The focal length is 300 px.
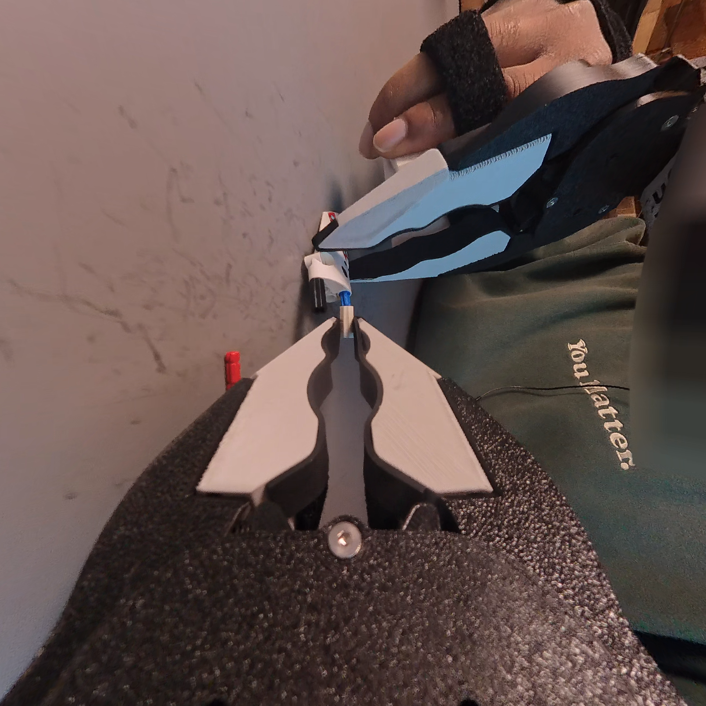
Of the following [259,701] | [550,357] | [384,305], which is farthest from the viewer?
[550,357]

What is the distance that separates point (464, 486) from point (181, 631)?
5.5cm

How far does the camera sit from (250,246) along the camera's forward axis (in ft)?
0.378

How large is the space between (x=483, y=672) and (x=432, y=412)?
0.052 meters

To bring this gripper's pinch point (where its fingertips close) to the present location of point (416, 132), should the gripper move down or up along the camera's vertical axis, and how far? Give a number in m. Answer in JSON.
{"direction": "up", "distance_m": 0.078}

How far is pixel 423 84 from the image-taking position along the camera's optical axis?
0.123 m

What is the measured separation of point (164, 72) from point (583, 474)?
0.328m

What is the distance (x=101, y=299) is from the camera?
0.073 metres

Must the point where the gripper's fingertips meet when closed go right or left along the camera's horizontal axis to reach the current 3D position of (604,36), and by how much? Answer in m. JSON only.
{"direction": "right", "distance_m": 0.104}

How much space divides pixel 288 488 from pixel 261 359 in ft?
0.231

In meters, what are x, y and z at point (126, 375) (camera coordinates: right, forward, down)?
(-0.061, 0.080, 0.006)

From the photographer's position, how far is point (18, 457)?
0.205 ft

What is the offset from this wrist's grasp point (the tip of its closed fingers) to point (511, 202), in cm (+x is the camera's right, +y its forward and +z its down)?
(8.5, 0.7, -6.7)

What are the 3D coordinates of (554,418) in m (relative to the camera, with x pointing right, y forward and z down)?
(0.175, 0.257, 0.057)

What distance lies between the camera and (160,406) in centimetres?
8.9

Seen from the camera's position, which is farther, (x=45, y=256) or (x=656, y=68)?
(x=656, y=68)

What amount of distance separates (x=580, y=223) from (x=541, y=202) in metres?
0.039

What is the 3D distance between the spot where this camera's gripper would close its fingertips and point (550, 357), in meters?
0.228

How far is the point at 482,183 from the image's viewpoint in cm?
12.4

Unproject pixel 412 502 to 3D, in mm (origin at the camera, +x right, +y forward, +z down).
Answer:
(14, 68, 35)

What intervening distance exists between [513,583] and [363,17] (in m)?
0.275

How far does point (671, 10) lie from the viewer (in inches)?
181.36

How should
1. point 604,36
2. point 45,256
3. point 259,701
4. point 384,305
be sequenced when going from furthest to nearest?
1. point 384,305
2. point 604,36
3. point 45,256
4. point 259,701

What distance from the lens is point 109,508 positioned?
0.079 m

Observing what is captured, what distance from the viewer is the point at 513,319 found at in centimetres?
29.9

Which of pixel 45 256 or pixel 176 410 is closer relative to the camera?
pixel 45 256

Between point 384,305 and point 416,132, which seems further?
point 384,305
